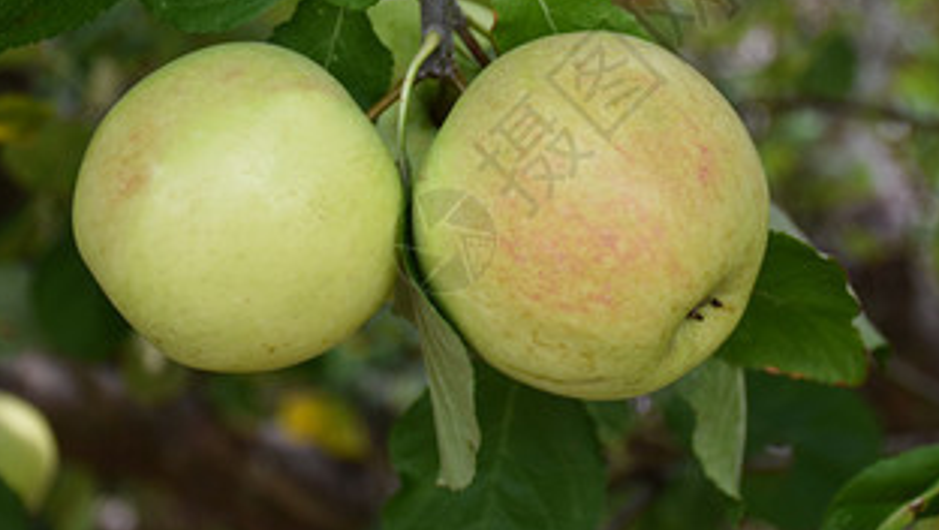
### What's the depth of the green apple at x=591, y=215 in this frame?
about 40.1 cm

### Let me know the depth of the point at x=428, y=269.
about 41.2 cm

### is the point at x=389, y=206 closer than 22 cm to the camera
Yes or no?
no

### how far is the green apple at x=591, y=215 from the point at x=428, y=269 in real life
about 3.6 cm

### What's the distance from my viewpoint to the point at x=170, y=326?
about 40.5 cm

### what is distance of the point at x=525, y=97 to the camera
about 40.7 cm

